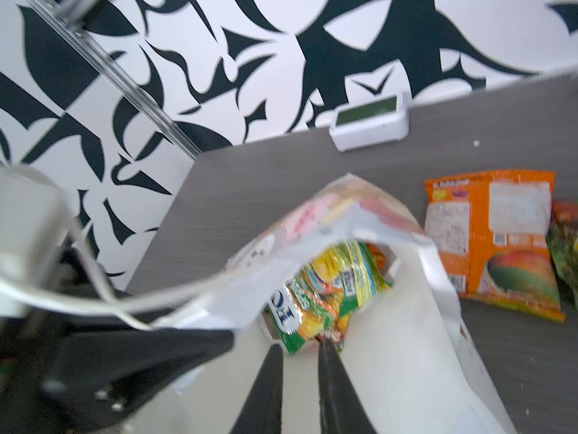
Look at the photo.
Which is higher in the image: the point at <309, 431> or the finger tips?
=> The finger tips
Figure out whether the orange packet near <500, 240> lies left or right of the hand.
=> Right
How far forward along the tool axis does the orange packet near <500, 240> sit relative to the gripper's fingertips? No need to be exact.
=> 7 inches
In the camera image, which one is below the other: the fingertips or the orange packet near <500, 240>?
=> The fingertips
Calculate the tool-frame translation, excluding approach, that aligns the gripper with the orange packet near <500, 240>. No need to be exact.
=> Right 9 inches, down 3 inches
